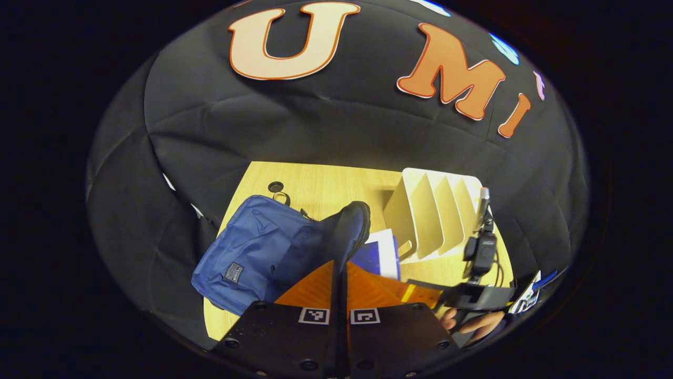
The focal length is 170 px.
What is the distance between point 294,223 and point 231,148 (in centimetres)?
42.7

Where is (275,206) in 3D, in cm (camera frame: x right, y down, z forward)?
(-14.5, 3.5, 38.6)

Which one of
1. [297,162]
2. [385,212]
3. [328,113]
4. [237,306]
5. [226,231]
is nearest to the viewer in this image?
[237,306]

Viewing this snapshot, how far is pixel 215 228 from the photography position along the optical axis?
788mm

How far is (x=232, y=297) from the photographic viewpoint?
8.44 inches

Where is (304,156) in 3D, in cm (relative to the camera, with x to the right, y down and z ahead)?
(-11.9, -15.9, 61.1)

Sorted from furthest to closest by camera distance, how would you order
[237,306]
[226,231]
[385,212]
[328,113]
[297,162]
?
1. [297,162]
2. [385,212]
3. [328,113]
4. [226,231]
5. [237,306]

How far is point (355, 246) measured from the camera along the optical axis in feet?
0.473

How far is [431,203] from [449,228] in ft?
0.386

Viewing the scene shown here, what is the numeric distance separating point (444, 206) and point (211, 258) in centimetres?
64.7

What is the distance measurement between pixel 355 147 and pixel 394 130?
15.4 centimetres

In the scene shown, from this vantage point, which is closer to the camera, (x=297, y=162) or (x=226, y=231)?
(x=226, y=231)

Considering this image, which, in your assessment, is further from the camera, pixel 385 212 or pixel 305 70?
pixel 385 212

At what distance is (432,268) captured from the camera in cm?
42.1

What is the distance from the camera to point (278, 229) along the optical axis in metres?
0.351

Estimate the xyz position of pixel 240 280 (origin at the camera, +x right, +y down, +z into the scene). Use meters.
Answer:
(-0.184, 0.190, 0.245)

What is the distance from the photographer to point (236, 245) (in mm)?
289

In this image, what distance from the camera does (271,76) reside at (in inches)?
12.16

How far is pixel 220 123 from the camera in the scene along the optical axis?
0.407 meters

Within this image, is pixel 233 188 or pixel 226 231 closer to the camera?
pixel 226 231

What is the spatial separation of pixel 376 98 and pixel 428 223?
0.425 meters

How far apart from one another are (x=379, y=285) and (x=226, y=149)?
0.662 m

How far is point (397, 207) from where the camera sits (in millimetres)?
456
